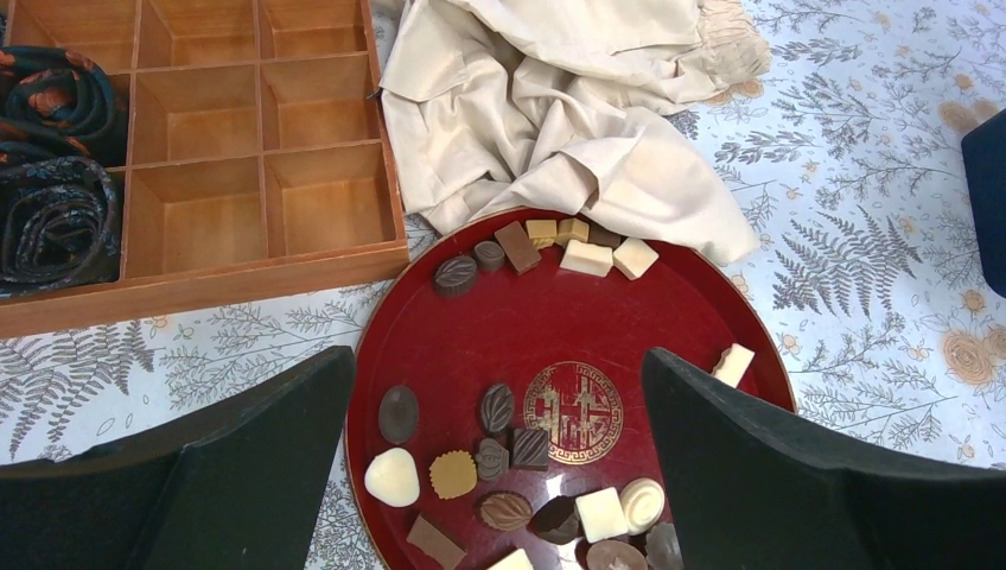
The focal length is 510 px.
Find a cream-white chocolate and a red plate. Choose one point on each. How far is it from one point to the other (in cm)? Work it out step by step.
Cream-white chocolate: pixel (598, 505), depth ≈ 31.4 cm
Red plate: pixel (560, 327), depth ≈ 37.2 cm
Offset across the image ≈ 10.8 cm
Depth offset = 37.2 - 31.4 = 5.8 cm
Total distance = √(offset across the image² + depth offset²) = √(10.8² + 5.8²) = 12.3 cm
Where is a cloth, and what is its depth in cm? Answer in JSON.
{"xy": [61, 201], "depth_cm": 32.4}
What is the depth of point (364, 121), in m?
0.418
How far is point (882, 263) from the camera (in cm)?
43.3
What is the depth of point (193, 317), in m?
0.348
